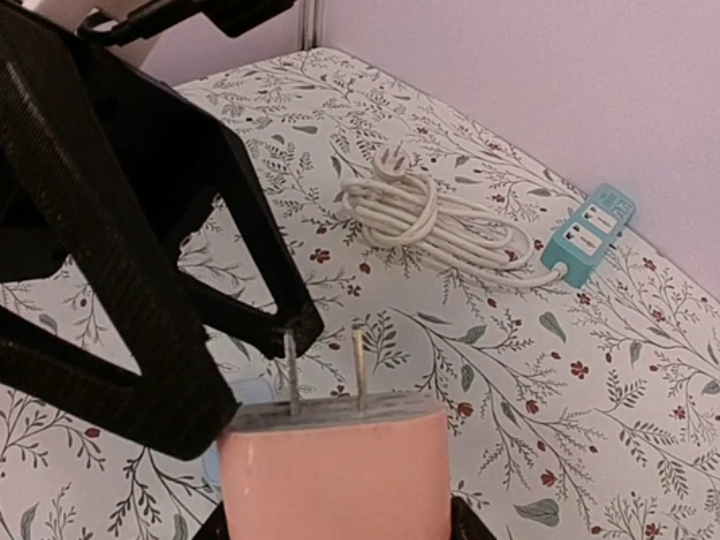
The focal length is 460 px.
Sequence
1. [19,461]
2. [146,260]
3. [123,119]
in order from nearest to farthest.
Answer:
[146,260]
[123,119]
[19,461]

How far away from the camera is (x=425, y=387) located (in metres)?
0.31

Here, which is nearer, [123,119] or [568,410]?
[123,119]

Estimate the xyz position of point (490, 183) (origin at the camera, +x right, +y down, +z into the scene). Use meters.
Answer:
(0.145, -0.096, 0.492)

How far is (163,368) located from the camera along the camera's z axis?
6.5cm

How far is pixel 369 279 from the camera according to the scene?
1.239 ft

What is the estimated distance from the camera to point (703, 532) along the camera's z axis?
0.798 ft

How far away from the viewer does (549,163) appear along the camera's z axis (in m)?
0.53

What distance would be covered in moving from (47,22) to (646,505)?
40.9 cm

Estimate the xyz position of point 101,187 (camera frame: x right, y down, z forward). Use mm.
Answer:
(-39, -13, 61)

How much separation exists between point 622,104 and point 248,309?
1.533 ft

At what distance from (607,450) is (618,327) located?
0.13m

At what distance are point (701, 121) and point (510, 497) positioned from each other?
0.40 m

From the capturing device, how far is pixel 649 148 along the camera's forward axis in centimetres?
42.0

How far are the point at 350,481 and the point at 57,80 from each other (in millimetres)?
83

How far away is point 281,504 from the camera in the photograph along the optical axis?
0.221ft

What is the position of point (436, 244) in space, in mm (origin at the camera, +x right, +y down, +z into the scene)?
(65, -22, 389)

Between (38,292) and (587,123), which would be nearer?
(38,292)

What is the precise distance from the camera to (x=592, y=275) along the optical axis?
413 millimetres

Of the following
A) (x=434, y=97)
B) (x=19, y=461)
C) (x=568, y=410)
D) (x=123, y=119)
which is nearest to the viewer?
(x=123, y=119)

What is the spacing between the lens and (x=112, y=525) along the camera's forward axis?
21.9cm

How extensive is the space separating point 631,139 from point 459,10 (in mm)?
268

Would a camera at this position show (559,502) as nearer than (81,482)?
No
